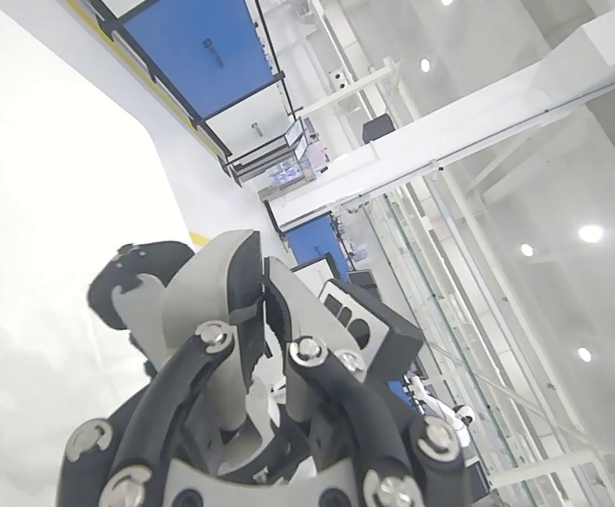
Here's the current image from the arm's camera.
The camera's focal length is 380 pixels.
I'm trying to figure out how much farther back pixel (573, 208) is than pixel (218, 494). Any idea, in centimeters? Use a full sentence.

From the camera, pixel (573, 208) is more distant than pixel (218, 494) by 332.4 cm.

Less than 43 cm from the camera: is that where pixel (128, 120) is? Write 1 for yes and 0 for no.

0

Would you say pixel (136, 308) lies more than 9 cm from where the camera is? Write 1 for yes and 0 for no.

1

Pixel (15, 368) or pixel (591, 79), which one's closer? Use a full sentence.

Of pixel (591, 79) and pixel (15, 368), the shallower in depth is pixel (15, 368).

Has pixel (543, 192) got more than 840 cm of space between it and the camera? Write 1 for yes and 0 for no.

0

